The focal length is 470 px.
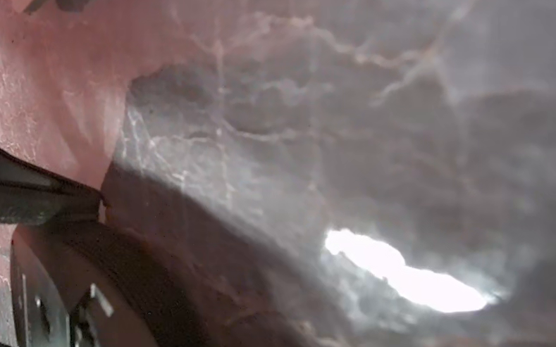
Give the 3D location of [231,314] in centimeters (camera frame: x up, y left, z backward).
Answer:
(-2.8, 1.0, -10.2)

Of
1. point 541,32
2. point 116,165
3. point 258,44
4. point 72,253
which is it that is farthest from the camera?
point 116,165

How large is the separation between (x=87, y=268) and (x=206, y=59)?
0.052m

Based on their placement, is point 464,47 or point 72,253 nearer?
point 464,47

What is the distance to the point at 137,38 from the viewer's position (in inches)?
4.41

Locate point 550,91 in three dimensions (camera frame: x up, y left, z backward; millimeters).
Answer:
(8, -26, -58)

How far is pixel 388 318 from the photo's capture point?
0.248 ft

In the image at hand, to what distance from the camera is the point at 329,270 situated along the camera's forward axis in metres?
0.082

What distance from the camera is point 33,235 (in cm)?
12.0

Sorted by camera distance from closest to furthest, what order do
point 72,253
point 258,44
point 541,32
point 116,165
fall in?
1. point 541,32
2. point 258,44
3. point 72,253
4. point 116,165

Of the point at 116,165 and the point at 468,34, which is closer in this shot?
the point at 468,34

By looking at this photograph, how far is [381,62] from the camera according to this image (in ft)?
0.229

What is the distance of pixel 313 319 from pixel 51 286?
6.2cm

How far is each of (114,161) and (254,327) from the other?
0.207 ft

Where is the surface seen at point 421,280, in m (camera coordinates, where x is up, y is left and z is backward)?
(-0.013, -0.017, -0.071)

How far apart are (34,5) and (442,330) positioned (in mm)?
138

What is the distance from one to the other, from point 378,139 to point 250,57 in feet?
0.089

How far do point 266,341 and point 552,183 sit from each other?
0.055m

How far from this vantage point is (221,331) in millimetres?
106

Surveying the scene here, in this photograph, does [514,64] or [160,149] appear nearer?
[514,64]

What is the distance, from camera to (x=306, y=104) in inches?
3.14

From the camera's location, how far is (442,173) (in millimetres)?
67

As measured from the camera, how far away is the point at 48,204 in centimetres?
12.1
